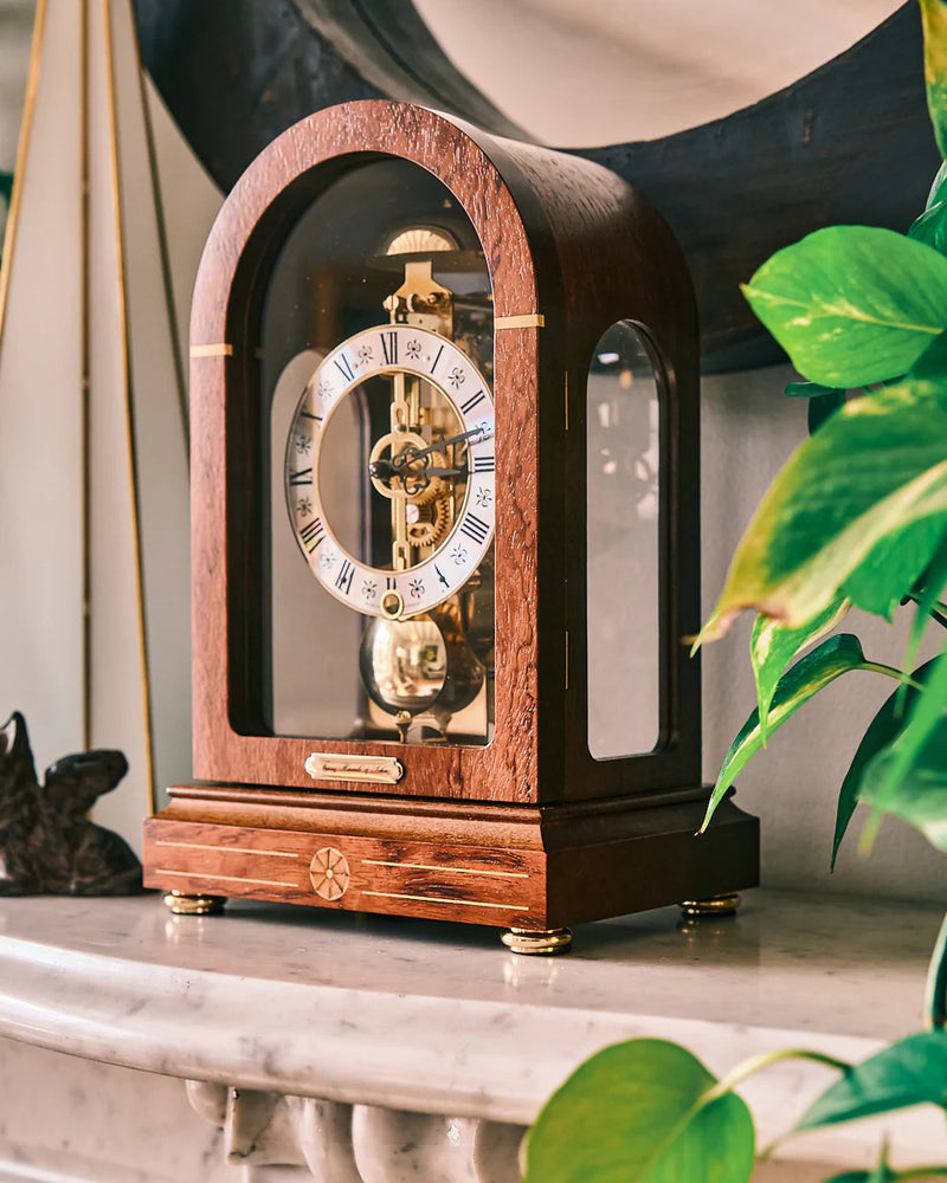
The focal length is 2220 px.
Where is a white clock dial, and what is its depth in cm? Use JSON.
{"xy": [394, 471], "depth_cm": 85.2}
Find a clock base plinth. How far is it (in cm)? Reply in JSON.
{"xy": [451, 855], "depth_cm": 79.6}
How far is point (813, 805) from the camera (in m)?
0.933
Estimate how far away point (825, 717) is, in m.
0.929
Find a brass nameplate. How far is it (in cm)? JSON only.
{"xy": [354, 768], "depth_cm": 83.6}
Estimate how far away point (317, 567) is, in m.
0.877
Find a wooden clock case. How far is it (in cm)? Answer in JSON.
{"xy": [535, 757], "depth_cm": 79.2}
